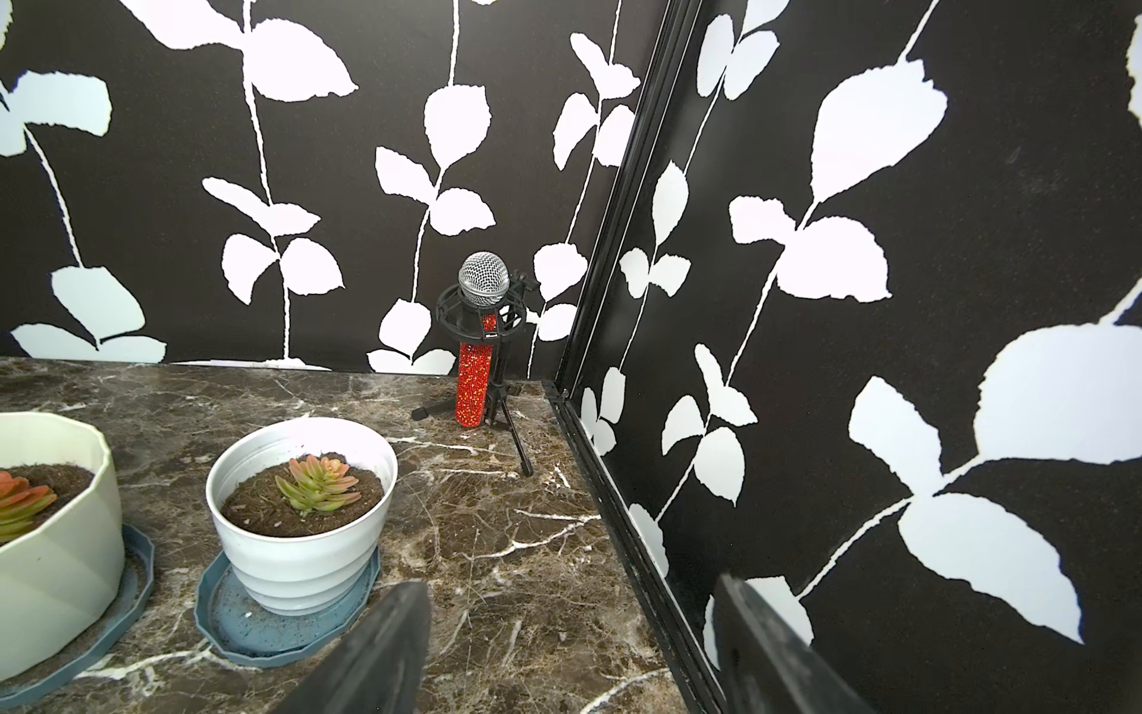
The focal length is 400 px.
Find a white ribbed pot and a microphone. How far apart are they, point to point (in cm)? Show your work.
White ribbed pot: at (295, 573), depth ≈ 29.3 cm
Microphone: at (482, 278), depth ≈ 40.5 cm
Offset across the image ≈ 25.2 cm
Depth offset = 40.5 - 29.3 = 11.2 cm
Distance = √(offset across the image² + depth offset²) = √(25.2² + 11.2²) = 27.6 cm
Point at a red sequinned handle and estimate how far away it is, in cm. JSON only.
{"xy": [473, 382], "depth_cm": 49.7}
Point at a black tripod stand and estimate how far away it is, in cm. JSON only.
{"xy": [458, 316], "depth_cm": 42.5}
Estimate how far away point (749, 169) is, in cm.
44.5
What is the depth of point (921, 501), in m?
0.298
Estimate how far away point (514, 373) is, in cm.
77.8
